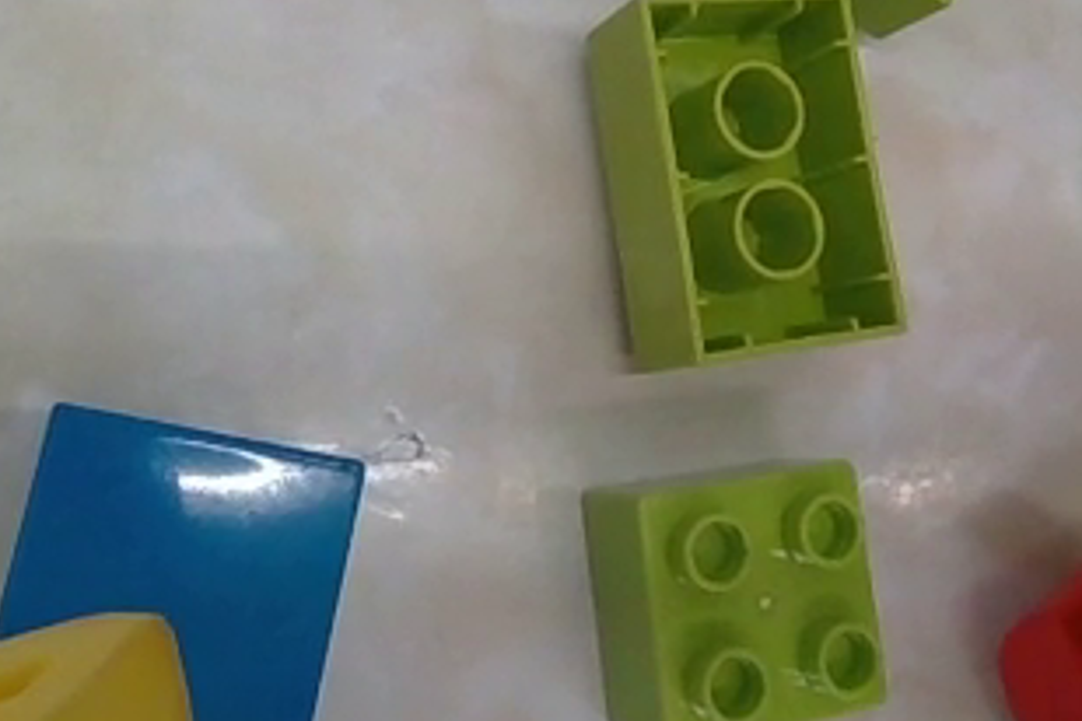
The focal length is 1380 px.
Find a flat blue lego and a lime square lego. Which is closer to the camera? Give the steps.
Flat blue lego: pixel (204, 603), depth ≈ 13.6 cm
Lime square lego: pixel (733, 603), depth ≈ 17.1 cm
Depths: 13.6 < 17.1
Answer: flat blue lego
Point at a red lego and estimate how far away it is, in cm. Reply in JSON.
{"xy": [1066, 656], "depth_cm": 18.8}
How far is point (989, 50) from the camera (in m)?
0.226
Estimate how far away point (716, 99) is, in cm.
18.0
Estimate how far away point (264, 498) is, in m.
0.140
